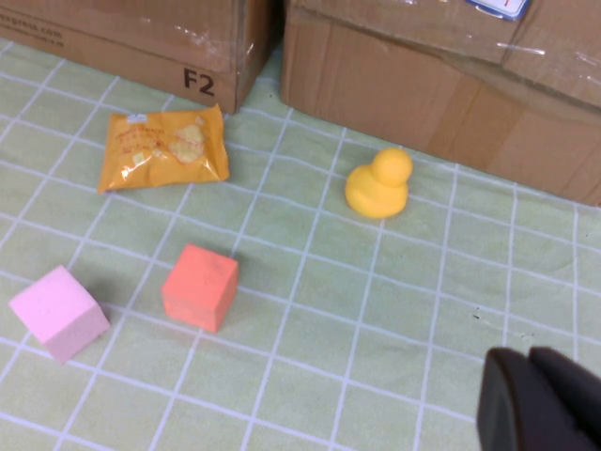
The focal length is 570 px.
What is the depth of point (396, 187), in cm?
41.1
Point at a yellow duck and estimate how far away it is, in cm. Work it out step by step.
Position in the image: (377, 192)
Endpoints: (372, 218), (383, 149)
Span in the image = sqrt((383 - 372)^2 + (218 - 149)^2) = 70 px
Real span ≈ 5.0 cm
Distance from the camera = focal length * real span / span in the image = 570 * 5.0 / 70 = 40.7 cm
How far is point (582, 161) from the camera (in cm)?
42.2
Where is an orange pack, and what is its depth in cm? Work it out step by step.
Position in the image: (155, 149)
Endpoints: (105, 153), (222, 142)
Span in the image = sqrt((222 - 105)^2 + (153 - 142)^2) = 118 px
Real span ≈ 8.3 cm
Distance from the camera = focal length * real span / span in the image = 570 * 8.3 / 118 = 40.1 cm
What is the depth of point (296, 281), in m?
0.387
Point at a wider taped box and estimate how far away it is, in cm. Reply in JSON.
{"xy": [201, 51], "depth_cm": 42.0}
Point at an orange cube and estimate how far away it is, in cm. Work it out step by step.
Position in the image: (201, 286)
Endpoints: (186, 323), (213, 253)
Span in the image = sqrt((213 - 186)^2 + (323 - 253)^2) = 75 px
Real span ≈ 4.7 cm
Distance from the camera = focal length * real span / span in the image = 570 * 4.7 / 75 = 35.7 cm
